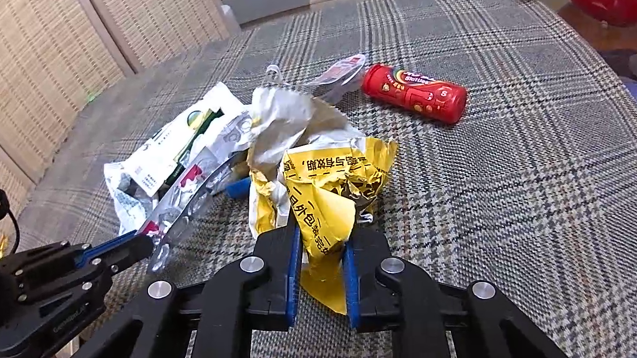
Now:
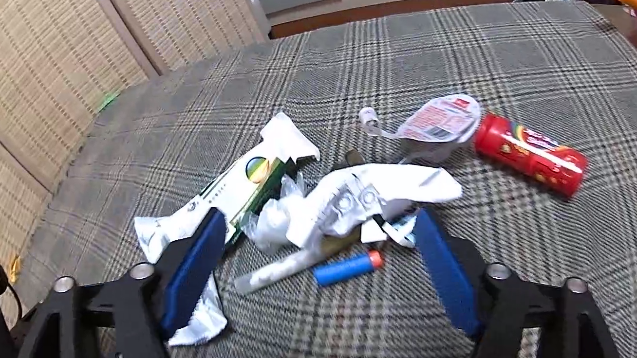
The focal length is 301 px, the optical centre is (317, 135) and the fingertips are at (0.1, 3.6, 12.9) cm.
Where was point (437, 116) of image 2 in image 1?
[334, 72]
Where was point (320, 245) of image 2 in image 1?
[231, 163]
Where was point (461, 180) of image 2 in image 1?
[352, 118]
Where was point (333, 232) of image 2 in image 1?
[237, 149]
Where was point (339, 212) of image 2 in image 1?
[241, 131]
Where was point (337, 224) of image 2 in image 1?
[239, 142]
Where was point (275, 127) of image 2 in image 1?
[213, 92]
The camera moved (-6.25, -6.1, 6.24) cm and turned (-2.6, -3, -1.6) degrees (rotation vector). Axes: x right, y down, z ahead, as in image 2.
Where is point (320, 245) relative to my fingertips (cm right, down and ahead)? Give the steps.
Same point in image 1: (231, 163)
Lens distortion: small
Without the rotation = (231, 163) rotated by (2.6, 3, 1.6) degrees = (247, 147)
Parallax in y = 147 - 245 = -98 px
Pixels from centre = 147 - 135 = 12 px
Depth = (focal length * move down - pixels from centre * move ahead) / parallax = (301 * (-6.1) - 12 * 6.24) / (-98) = (-1836.1 - 74.88) / (-98) = -1910.98 / (-98) = 19.5 cm
Right of the camera: about 0.2 cm
Down from the camera: about 7.5 cm
From the fingertips = (right, down, depth) - fingertips = (0.2, 7.5, 19.5) - (0.1, 3.6, 12.9) = (0.1, 3.9, 6.6) cm
Would closing now pinch that exact spot? no
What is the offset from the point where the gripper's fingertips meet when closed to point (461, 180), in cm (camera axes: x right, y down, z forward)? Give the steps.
Same point in image 1: (352, 118)
Lens distortion: too large to triangulate
Estimated depth: about 20.9 cm
Right of the camera: about 11.0 cm
Down from the camera: about 3.4 cm
From the fingertips = (right, down, depth) - fingertips = (11.0, 3.4, 20.9) - (0.1, 3.6, 12.9) = (10.9, -0.2, 8.0) cm
Would closing now pinch that exact spot? no
